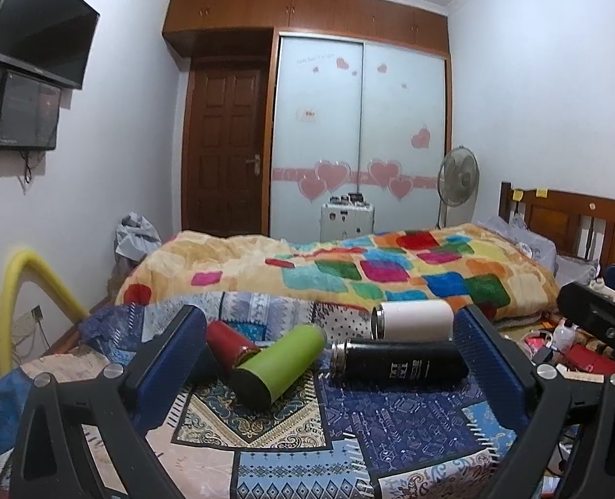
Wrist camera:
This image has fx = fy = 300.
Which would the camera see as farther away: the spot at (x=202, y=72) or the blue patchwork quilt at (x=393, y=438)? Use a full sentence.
Measured from the camera, the farther of the spot at (x=202, y=72) and the blue patchwork quilt at (x=393, y=438) is the spot at (x=202, y=72).
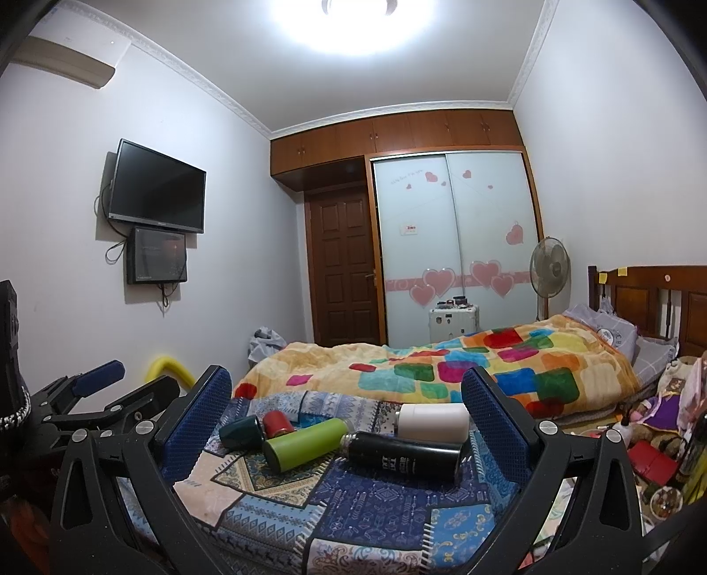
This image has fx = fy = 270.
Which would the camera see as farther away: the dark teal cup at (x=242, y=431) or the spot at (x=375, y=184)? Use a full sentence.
Measured from the camera, the farther of the dark teal cup at (x=242, y=431) and the spot at (x=375, y=184) is the spot at (x=375, y=184).
